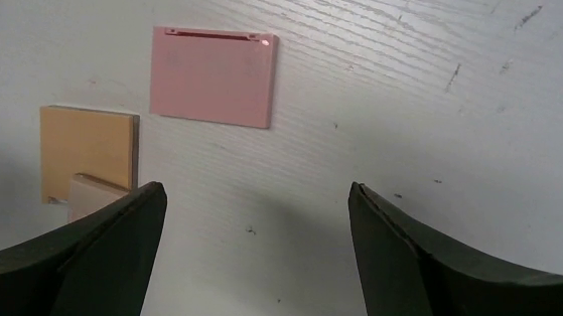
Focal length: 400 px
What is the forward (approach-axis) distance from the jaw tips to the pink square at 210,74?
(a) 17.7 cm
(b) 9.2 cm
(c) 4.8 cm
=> b
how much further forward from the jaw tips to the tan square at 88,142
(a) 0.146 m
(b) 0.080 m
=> b
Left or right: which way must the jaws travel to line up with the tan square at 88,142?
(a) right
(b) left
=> b
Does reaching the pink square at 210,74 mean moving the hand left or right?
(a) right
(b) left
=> b
